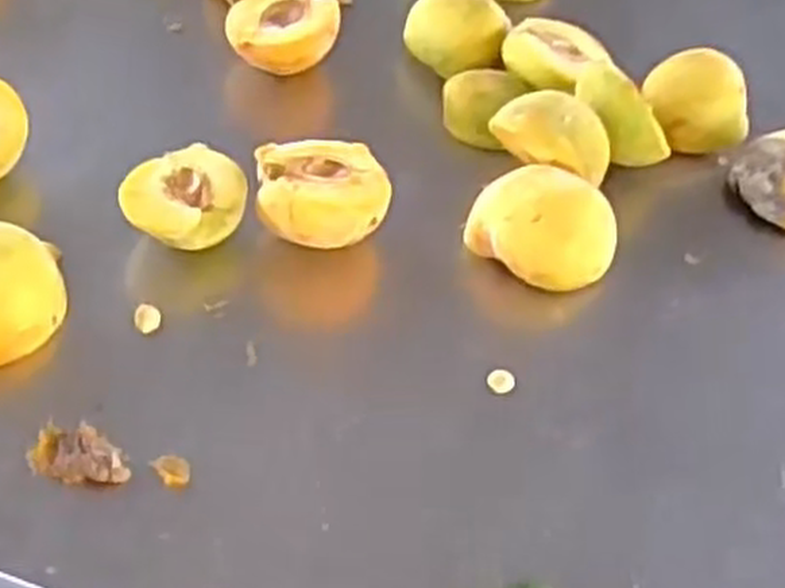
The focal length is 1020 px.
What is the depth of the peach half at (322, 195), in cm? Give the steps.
Edge pixels: (255, 194), (392, 194)
Physical size ≈ 6.5 cm
Size in pixels = 392 − 255 = 137 px
Distance = focal length × physical size ÷ size in pixels = 1020 × 6.5 ÷ 137 = 48.4 cm
